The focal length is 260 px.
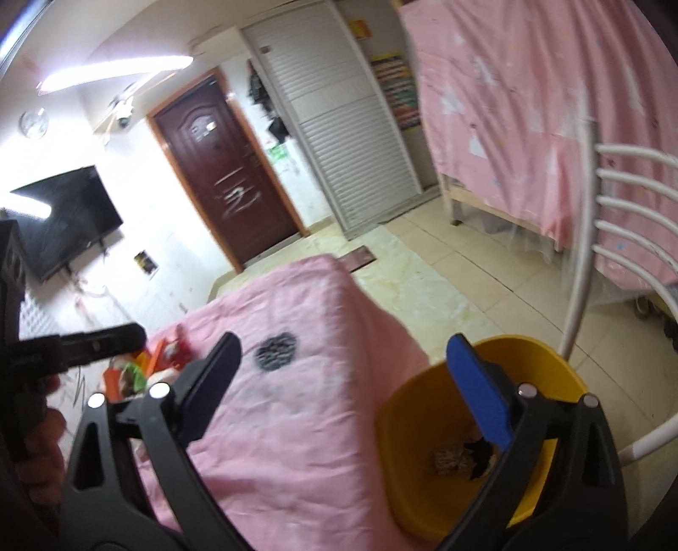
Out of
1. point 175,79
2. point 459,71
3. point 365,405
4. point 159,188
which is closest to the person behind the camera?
point 365,405

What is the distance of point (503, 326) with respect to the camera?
93.0 centimetres

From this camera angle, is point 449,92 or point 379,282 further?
point 379,282

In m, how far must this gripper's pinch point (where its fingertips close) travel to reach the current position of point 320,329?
0.12

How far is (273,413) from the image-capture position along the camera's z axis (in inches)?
7.04

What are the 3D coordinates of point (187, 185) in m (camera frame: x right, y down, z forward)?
(-1.564, -0.814, 2.191)

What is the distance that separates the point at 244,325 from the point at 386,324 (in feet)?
0.61

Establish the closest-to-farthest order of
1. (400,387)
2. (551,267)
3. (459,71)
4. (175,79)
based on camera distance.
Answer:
(400,387) → (459,71) → (551,267) → (175,79)

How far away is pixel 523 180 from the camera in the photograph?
91.1 centimetres

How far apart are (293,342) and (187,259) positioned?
2.57m

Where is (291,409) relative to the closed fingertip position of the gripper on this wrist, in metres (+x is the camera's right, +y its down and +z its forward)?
(-0.041, 0.073, 0.048)

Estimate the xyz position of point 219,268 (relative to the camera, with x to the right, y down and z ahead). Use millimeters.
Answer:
(-1364, 11, 2653)

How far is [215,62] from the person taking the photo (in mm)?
1647

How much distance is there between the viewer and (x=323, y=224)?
269.8 cm

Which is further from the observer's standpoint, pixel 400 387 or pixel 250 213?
pixel 250 213

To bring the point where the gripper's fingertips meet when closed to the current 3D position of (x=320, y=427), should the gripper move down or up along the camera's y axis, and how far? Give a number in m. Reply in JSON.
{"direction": "down", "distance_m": 0.075}

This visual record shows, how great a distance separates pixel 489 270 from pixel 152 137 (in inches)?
121.01

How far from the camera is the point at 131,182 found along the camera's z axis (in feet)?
5.55

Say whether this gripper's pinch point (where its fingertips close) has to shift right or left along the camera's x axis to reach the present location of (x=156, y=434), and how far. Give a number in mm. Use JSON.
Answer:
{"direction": "left", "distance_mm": 53}

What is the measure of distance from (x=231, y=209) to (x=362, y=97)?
5.522ft

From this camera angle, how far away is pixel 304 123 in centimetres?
170.0

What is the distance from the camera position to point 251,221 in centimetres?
259.7

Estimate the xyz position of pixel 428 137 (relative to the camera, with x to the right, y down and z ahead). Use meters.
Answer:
(0.522, -0.798, 1.408)

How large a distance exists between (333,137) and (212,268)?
74.07 inches

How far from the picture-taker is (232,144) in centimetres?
225.4

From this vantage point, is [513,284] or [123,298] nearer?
[513,284]

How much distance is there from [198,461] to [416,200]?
88.97 inches
